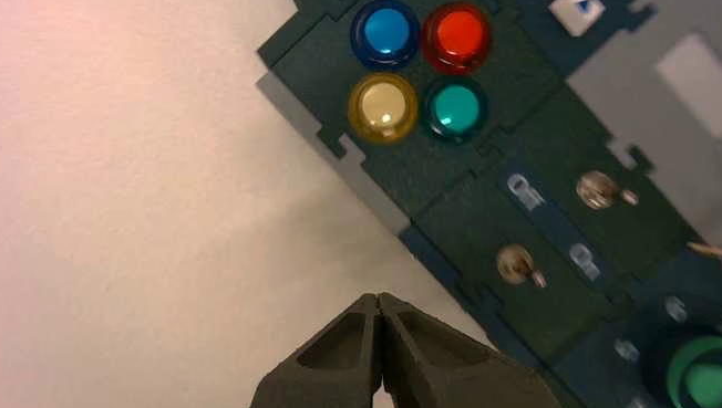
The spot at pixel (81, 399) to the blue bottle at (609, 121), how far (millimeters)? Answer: Not in view.
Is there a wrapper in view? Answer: No.
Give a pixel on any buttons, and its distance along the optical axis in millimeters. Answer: (388, 33), 218 mm
